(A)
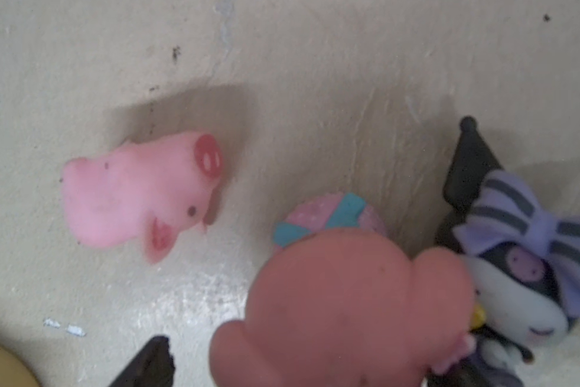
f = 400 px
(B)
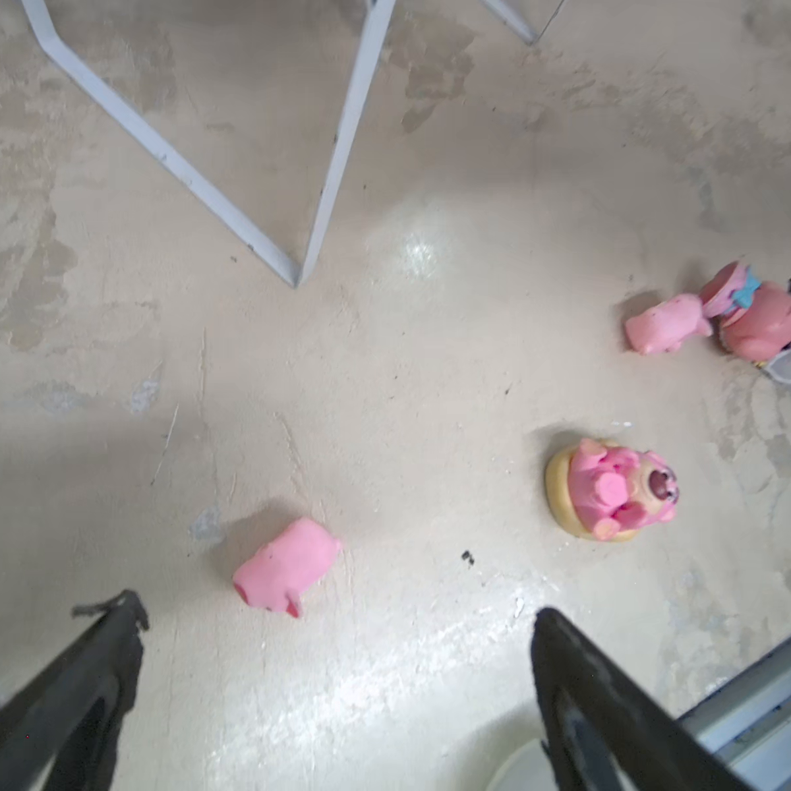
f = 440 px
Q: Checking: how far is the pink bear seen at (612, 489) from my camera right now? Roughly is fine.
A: Approximately 229 mm.
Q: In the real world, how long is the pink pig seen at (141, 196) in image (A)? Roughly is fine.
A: Approximately 43 mm.
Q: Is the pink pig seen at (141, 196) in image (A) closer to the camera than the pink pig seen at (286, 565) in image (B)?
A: Yes.
